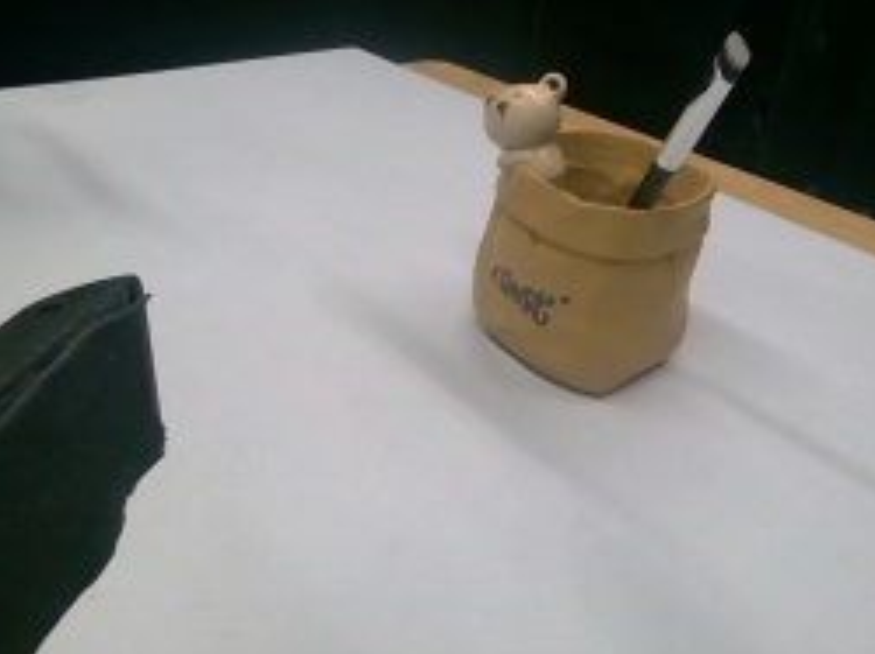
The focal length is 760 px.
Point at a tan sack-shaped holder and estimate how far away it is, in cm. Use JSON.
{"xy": [586, 264], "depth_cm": 25.8}
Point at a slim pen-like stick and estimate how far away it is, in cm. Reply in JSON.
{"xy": [733, 57], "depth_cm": 19.3}
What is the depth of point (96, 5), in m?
1.209
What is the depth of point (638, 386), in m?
0.290
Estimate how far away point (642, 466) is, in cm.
25.2
